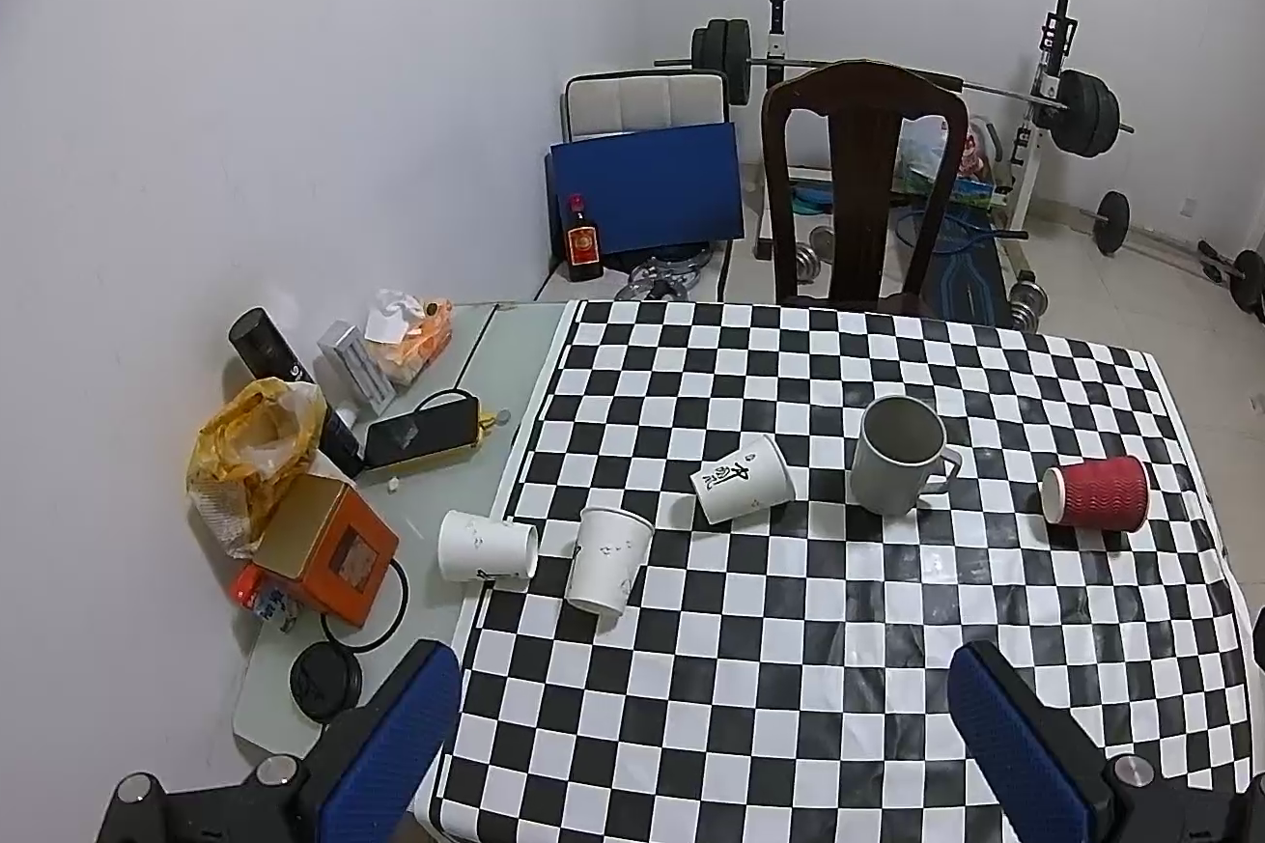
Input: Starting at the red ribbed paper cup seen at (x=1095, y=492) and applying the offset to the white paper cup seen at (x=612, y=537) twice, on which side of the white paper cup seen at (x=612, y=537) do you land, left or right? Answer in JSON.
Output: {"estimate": "left"}
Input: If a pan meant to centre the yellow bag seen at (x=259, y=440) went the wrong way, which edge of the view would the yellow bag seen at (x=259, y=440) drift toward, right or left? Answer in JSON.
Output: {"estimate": "left"}
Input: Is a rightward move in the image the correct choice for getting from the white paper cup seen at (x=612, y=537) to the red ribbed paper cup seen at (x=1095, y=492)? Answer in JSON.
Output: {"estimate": "yes"}
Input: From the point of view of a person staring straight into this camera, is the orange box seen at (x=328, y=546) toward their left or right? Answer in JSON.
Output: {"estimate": "right"}
